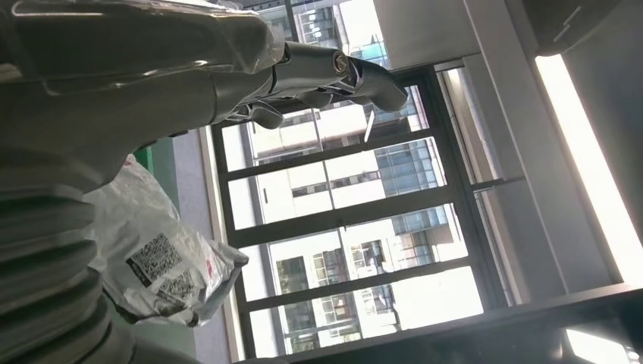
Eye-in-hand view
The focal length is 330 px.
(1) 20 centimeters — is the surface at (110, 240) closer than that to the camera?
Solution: No
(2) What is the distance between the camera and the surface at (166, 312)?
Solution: 31.5 centimeters
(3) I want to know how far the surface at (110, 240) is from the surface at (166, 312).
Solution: 8.8 centimeters
